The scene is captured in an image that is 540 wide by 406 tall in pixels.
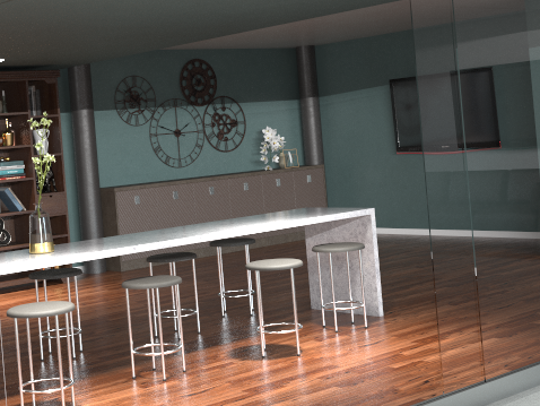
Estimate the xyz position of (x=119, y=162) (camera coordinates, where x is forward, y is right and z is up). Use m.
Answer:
(10.25, -1.55, 0.42)

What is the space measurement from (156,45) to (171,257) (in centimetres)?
252

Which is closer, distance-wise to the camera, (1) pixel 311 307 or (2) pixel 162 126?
(1) pixel 311 307

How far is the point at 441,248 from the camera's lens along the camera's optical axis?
4.36m

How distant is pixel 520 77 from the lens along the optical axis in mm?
4762

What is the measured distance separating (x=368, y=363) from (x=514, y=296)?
3.26ft

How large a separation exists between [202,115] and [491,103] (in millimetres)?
6660

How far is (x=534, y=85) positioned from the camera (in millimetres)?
4841

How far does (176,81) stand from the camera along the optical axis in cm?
1077

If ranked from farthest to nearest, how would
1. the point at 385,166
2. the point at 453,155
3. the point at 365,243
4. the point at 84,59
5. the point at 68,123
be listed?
the point at 385,166 > the point at 68,123 > the point at 84,59 > the point at 365,243 > the point at 453,155

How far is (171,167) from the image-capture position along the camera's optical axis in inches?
422

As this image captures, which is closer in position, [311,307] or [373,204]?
[311,307]

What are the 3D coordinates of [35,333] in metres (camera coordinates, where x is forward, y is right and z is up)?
(6.83, -1.61, -0.89)

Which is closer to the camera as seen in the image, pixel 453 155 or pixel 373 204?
pixel 453 155

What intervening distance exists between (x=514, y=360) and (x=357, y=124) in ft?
23.4

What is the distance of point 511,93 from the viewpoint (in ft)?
15.5

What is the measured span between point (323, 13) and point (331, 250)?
5.78 ft

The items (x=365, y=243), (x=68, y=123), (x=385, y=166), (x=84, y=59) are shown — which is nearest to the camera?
(x=365, y=243)

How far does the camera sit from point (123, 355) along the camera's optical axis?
5936 mm

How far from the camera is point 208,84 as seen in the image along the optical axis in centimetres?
1105

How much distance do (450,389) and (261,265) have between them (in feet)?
5.05

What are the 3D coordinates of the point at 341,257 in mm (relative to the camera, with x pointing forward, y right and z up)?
(6833, 471, -357)

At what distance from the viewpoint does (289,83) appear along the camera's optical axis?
11.9 m
